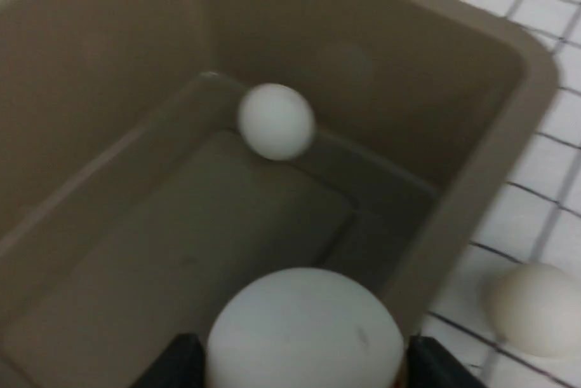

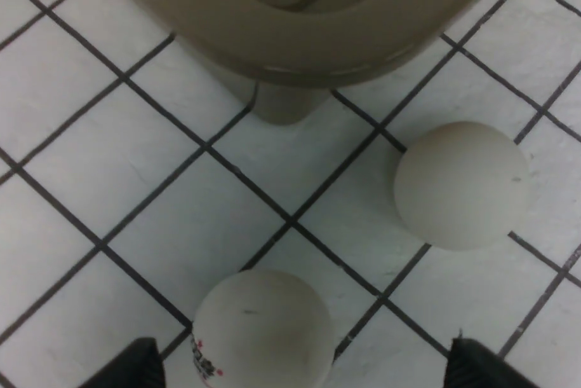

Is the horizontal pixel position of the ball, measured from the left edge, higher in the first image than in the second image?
No
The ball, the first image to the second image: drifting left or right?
Right
